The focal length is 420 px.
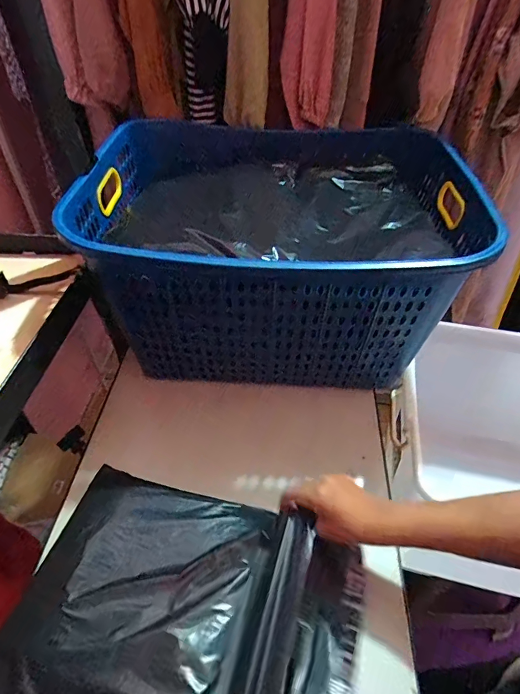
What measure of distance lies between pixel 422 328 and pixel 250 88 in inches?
20.69

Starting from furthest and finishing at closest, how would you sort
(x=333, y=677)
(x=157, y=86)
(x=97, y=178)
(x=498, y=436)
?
(x=498, y=436) → (x=157, y=86) → (x=97, y=178) → (x=333, y=677)

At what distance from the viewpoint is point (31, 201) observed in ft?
3.31

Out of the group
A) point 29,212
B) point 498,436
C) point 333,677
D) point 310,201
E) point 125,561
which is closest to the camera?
point 333,677

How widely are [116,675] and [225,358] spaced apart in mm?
384

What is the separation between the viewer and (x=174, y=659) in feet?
1.36

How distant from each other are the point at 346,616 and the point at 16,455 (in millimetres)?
914

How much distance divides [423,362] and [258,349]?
0.41 meters

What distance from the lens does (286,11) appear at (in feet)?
2.23

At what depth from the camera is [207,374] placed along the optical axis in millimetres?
688

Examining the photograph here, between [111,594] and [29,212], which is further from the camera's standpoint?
[29,212]

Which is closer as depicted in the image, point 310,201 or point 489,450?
point 310,201

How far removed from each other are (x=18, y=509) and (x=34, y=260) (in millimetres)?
649

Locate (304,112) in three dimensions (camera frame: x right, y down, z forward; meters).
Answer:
(0.083, -0.437, 0.765)

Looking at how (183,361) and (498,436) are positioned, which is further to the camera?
(498,436)

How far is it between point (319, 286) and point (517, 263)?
83.4cm

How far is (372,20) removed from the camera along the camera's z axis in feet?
2.12

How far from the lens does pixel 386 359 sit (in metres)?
0.63

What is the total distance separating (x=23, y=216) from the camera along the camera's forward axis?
101.5cm

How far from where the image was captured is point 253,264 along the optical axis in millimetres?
470

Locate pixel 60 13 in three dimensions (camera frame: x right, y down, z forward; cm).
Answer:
(-32.5, -54.3, 66.4)

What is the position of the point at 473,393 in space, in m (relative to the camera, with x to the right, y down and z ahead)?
(0.441, 0.096, 0.864)

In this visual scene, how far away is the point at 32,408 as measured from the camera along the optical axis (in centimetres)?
111.3
